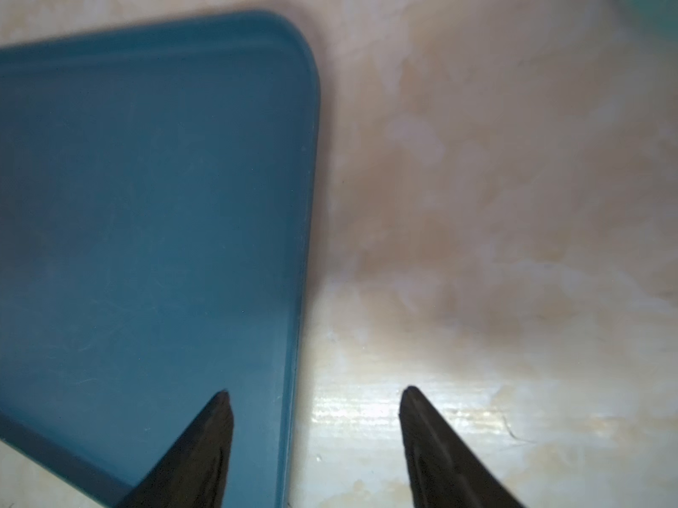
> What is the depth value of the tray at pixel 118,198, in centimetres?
Around 15.9 centimeters
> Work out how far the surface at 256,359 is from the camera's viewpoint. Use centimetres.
Around 14.5 centimeters
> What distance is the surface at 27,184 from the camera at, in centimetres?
Around 18.2 centimeters
